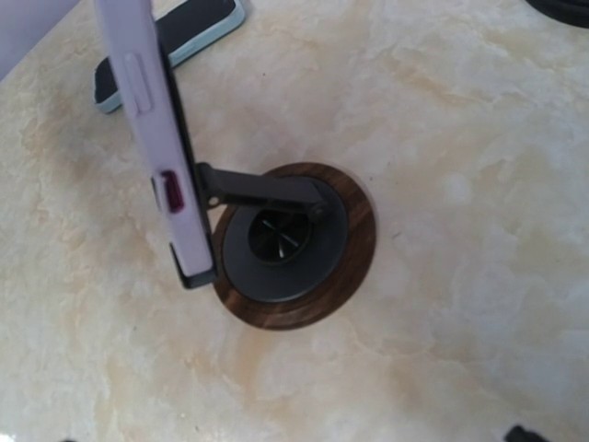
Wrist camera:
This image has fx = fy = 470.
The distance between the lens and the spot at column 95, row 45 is 18.4 inches.
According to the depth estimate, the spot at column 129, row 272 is 11.4 inches from the camera.
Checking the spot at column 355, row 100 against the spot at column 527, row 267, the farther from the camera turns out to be the spot at column 355, row 100.
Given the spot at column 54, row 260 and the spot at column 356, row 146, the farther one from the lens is the spot at column 54, row 260.
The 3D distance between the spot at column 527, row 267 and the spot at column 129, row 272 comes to 9.0 inches.
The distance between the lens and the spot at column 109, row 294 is 11.3 inches.
